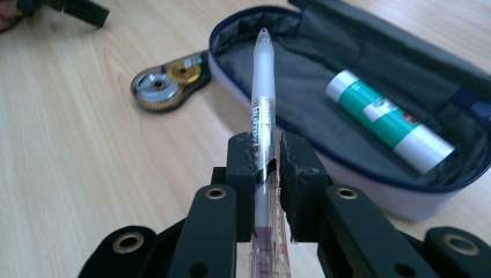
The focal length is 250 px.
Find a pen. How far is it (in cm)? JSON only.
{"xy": [262, 87], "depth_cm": 12.7}
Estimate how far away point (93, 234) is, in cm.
16.4
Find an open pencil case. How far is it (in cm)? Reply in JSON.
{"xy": [371, 178], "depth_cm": 14.8}
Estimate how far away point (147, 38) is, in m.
0.283
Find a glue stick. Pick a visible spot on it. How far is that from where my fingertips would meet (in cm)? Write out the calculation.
Where the fingertips would meet: at (264, 158), depth: about 11.2 cm
Glue stick: at (387, 121), depth: about 18.3 cm
Ahead = object depth - fingertip depth = 18.3 - 11.2 = 7.1 cm
Right of the fingertips: about 9.6 cm
Down from the fingertips: about -2.2 cm
Straight-line distance = sqrt(ahead^2 + right^2 + down^2) = sqrt(7.1^2 + 9.6^2 + (-2.2)^2) = 12.1 cm
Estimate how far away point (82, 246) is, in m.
0.160
